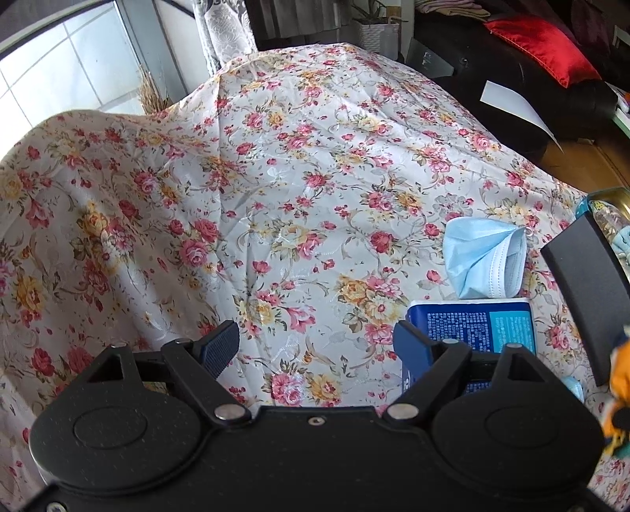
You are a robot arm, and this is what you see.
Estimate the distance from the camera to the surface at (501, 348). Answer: About 15.1 cm from the camera.
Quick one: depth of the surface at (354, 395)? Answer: About 20.3 cm.
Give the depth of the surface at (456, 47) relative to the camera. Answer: The surface at (456, 47) sits about 64.7 cm away.
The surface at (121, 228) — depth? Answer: It's about 18.9 cm away.
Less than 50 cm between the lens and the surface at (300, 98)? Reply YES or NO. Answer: YES
